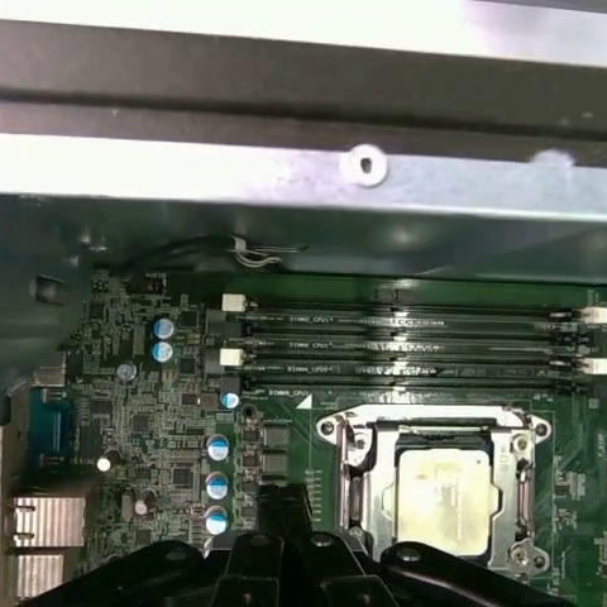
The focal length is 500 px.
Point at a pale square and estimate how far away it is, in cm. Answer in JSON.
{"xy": [444, 500], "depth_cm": 20.2}
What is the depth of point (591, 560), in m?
0.215
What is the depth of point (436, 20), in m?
0.241
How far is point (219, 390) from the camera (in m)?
0.203
